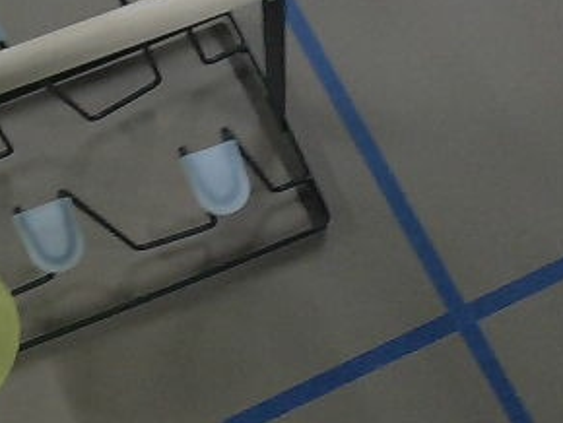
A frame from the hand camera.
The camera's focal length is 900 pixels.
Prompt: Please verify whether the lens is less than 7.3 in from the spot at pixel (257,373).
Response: no

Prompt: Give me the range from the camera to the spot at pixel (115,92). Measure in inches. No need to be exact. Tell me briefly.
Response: Maybe 19 in.

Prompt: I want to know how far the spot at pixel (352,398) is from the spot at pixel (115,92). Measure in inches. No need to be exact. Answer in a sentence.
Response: I get 8 in.

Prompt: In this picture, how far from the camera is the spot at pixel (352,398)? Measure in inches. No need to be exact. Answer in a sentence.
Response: Its depth is about 18 in.

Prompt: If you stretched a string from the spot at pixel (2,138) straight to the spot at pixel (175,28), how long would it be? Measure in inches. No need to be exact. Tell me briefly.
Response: About 8 in.

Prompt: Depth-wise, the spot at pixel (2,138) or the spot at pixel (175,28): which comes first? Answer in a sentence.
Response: The closer one is the spot at pixel (175,28).

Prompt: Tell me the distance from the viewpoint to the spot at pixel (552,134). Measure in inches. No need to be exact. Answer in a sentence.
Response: The depth is 19 in.

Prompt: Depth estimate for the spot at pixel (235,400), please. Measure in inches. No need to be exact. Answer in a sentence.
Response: It's about 18 in away.

